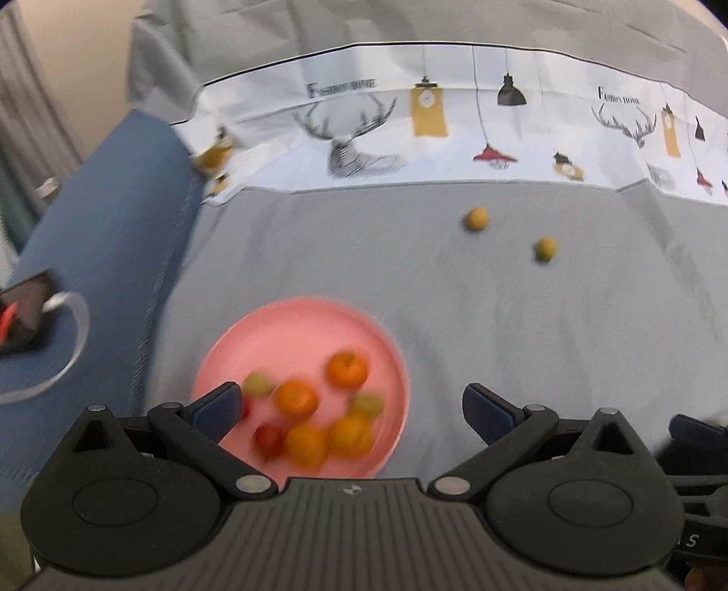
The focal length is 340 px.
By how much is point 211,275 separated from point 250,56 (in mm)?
386

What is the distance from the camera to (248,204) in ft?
1.524

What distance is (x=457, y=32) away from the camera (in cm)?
43.0

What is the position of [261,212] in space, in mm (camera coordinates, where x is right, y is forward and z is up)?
(-133, 456, 130)

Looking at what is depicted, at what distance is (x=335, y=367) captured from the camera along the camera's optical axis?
0.292 meters

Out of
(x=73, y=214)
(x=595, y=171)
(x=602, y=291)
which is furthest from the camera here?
(x=595, y=171)

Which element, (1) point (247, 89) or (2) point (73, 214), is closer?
(2) point (73, 214)

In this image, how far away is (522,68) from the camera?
465 millimetres

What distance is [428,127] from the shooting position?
0.531 m

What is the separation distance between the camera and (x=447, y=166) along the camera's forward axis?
1.603 feet

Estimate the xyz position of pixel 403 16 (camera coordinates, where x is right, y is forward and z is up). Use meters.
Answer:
(0.081, 0.412, 0.483)

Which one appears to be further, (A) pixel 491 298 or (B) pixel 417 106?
(B) pixel 417 106

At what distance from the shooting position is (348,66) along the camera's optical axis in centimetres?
47.5

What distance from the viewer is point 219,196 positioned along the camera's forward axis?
49.7 cm

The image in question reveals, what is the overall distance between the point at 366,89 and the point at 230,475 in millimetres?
598

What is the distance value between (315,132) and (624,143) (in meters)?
0.606

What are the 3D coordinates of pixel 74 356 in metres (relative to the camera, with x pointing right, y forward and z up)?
(-0.215, 0.192, -0.041)

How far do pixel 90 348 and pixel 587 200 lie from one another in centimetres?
66.4

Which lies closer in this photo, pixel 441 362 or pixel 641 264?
pixel 441 362

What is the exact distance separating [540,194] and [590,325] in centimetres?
22.7

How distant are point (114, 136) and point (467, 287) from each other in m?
0.579

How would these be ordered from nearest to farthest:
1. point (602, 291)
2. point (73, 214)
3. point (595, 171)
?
point (73, 214) → point (602, 291) → point (595, 171)

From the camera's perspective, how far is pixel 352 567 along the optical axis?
0.040 metres
